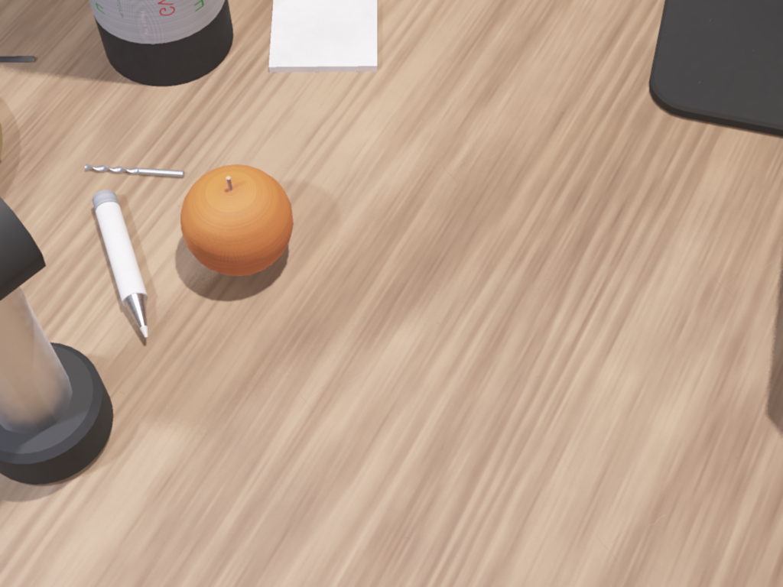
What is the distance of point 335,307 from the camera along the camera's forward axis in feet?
2.169

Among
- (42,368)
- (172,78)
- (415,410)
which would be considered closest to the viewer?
(42,368)

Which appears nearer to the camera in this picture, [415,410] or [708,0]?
[415,410]

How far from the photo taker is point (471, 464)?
60.8 centimetres

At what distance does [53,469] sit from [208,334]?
0.383 feet

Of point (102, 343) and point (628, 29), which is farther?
point (628, 29)

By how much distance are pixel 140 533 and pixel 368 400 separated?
0.461 ft

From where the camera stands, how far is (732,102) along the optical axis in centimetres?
72.9

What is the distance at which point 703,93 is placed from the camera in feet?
2.406

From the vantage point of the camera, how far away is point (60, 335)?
0.653 m

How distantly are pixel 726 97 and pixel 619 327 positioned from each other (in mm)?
186

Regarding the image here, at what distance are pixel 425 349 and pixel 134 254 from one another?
0.598 feet

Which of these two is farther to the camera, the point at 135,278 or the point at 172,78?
the point at 172,78

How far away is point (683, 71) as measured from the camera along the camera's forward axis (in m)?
0.744

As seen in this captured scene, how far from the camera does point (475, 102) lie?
0.744 metres

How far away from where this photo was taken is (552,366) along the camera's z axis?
2.098 ft

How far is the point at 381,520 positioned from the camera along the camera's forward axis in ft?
1.942

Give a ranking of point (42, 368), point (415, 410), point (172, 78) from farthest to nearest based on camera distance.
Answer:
point (172, 78)
point (415, 410)
point (42, 368)

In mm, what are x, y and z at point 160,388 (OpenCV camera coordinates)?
(-129, 53, 634)

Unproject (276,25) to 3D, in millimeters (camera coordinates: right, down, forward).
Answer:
(-79, -183, 774)

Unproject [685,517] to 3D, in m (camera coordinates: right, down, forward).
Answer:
(0.154, 0.117, 0.592)

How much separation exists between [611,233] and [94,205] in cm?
31.4

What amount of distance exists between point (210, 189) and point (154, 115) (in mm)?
132
